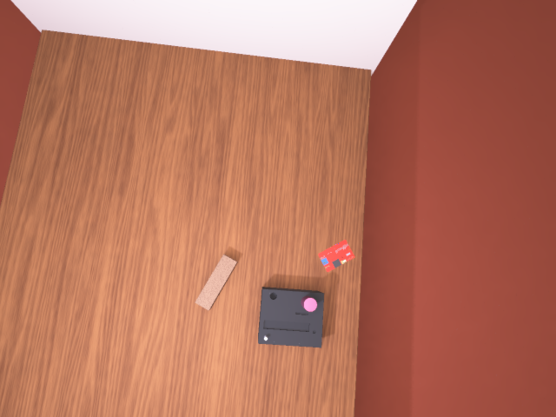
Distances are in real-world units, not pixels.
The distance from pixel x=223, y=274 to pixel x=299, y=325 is 0.220 meters.
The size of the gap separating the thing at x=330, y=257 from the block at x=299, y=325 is 0.055 meters.
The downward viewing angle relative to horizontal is 80 deg.
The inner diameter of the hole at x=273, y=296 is 0.017 meters.
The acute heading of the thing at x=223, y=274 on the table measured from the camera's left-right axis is 60 deg.
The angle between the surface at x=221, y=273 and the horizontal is 0 deg.
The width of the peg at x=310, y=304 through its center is 0.029 meters.
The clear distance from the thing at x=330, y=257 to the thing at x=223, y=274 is 0.213 meters.
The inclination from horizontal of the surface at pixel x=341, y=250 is 0 deg.
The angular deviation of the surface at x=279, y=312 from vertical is 90 deg.
